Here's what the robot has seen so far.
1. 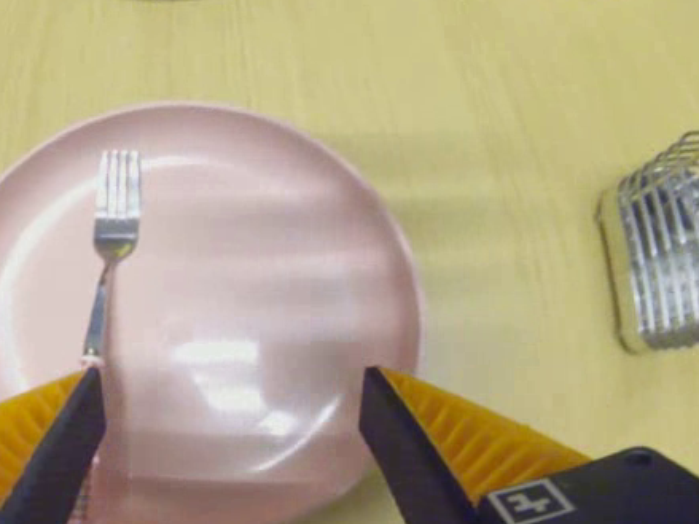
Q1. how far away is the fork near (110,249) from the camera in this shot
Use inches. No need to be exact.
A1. Seen from the camera, the fork near (110,249) lies at a depth of 8 inches.

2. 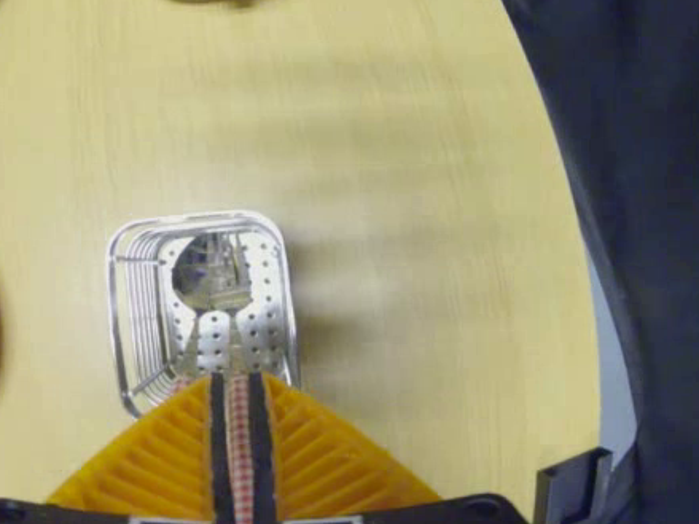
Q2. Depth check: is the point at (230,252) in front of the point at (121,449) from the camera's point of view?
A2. no

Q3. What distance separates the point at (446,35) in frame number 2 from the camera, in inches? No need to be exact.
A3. The estimated depth of the point at (446,35) in frame number 2 from the camera is 13 inches.

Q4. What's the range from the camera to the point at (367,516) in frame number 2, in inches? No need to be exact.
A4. The point at (367,516) in frame number 2 is at a depth of 3 inches.

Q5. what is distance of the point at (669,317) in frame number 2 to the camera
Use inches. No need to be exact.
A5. The point at (669,317) in frame number 2 has a depth from the camera of 32 inches.

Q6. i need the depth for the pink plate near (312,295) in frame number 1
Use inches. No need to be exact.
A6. By my estimate, the pink plate near (312,295) in frame number 1 is 8 inches from the camera.

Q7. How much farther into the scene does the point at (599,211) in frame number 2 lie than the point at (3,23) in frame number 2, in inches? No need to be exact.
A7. The distance from the camera to the point at (599,211) in frame number 2 minus the distance to the point at (3,23) in frame number 2 comes out to 25 inches.

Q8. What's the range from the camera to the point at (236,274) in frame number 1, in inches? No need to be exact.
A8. The point at (236,274) in frame number 1 is at a depth of 8 inches.

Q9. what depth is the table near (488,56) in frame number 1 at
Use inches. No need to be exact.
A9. The distance from the camera to the table near (488,56) in frame number 1 is 11 inches.

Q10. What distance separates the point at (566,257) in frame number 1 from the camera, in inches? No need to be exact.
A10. From the lens, the point at (566,257) in frame number 1 is about 9 inches away.

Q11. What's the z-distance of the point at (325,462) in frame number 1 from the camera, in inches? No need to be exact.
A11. The camera is separated from the point at (325,462) in frame number 1 by 8 inches.

